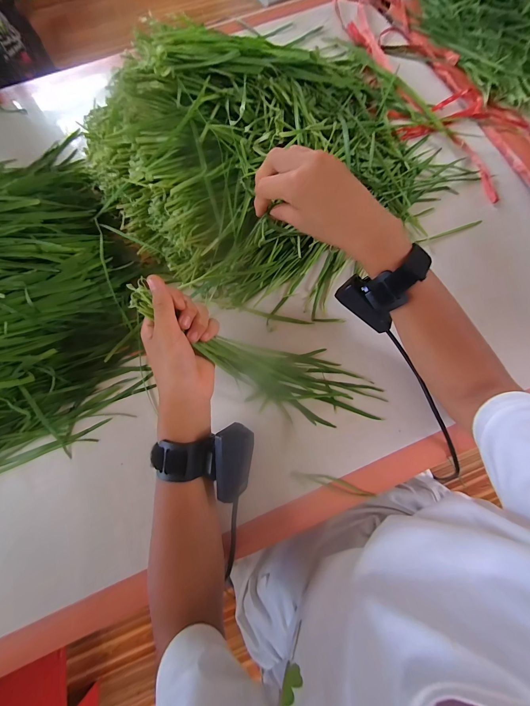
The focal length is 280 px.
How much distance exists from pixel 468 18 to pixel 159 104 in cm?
54.6

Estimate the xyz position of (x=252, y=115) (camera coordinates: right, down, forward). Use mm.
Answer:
(-15, -278, 330)

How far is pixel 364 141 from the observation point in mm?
389

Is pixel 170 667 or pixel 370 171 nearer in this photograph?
pixel 170 667

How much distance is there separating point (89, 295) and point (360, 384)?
34.8 centimetres

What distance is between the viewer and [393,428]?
0.337m

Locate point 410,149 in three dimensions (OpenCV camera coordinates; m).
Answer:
(0.217, -0.305, 0.423)

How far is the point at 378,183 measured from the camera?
386 millimetres

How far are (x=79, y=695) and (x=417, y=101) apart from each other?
157.8cm

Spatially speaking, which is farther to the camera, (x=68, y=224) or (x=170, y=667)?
(x=68, y=224)

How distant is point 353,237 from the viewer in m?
0.263

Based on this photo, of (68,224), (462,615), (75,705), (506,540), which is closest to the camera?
(462,615)

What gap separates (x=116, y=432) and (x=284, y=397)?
20.6cm

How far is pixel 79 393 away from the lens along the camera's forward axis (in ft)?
1.121

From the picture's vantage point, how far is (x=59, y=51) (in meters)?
1.683

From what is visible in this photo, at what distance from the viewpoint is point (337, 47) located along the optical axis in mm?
483

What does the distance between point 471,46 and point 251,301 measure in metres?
0.554

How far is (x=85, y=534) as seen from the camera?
0.313 meters

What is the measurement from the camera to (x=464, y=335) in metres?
0.279

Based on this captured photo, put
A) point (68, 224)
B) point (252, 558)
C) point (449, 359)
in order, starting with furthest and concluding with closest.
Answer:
point (252, 558) > point (68, 224) > point (449, 359)

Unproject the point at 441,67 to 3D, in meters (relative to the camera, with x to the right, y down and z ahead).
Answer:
(0.285, -0.461, 0.457)

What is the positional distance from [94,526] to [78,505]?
31 mm

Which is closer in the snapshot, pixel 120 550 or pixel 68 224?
pixel 120 550
